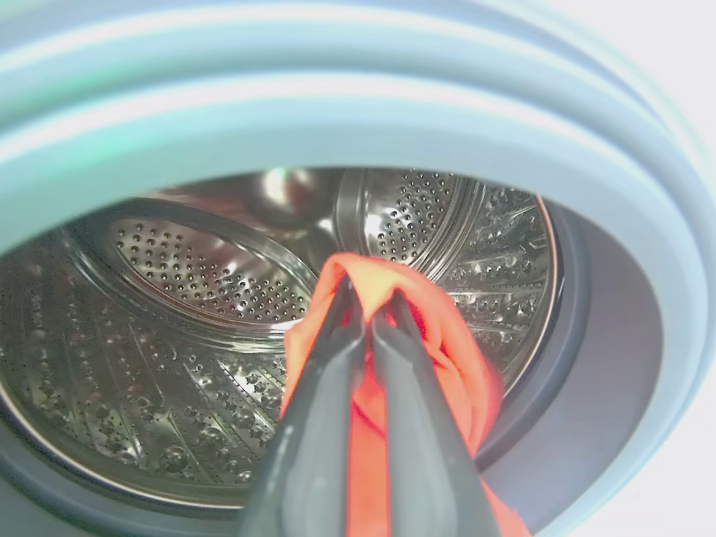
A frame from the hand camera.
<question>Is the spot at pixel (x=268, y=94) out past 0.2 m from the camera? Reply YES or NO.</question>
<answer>NO</answer>
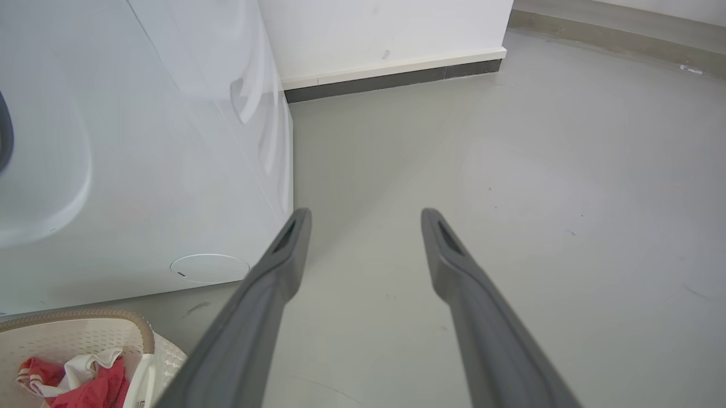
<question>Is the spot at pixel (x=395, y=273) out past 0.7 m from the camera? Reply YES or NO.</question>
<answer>NO</answer>
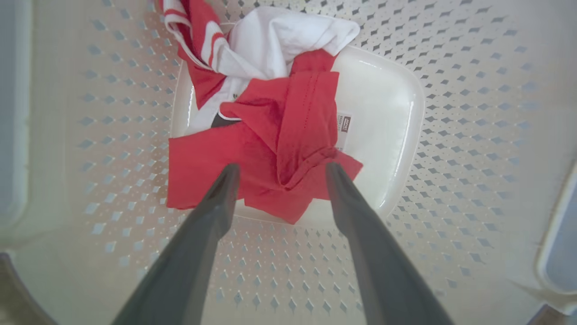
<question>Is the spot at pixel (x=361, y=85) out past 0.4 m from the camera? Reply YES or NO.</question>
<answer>NO</answer>
